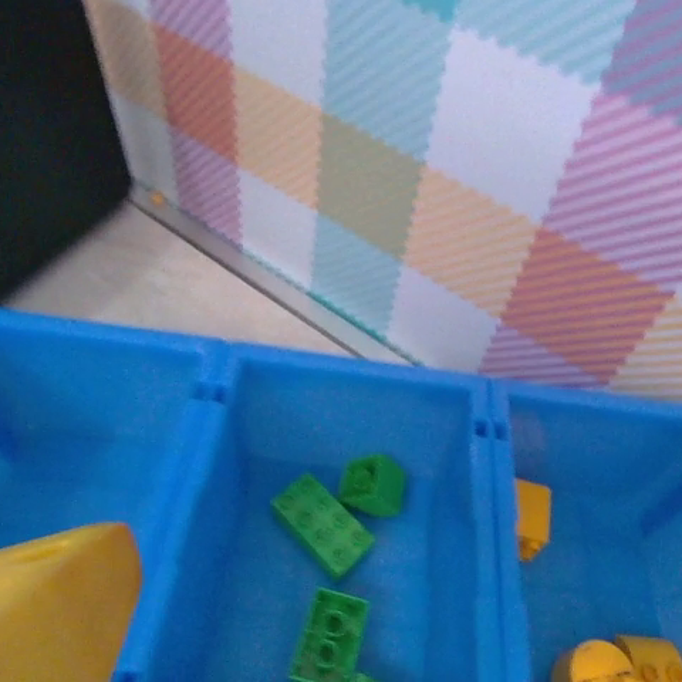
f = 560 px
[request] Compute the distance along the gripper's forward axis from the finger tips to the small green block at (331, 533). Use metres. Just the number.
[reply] 0.192
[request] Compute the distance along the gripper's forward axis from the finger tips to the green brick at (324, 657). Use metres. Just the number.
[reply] 0.130
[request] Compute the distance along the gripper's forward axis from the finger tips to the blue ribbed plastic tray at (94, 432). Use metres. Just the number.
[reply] 0.244
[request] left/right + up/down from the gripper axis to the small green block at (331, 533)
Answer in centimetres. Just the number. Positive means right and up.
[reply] [-4.9, -18.9]
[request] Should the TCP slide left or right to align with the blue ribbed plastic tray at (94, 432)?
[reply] left
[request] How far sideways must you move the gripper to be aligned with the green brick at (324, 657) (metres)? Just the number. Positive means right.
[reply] -0.047
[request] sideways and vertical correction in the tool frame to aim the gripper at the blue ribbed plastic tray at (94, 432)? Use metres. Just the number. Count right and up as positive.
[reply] [-0.215, -0.150]
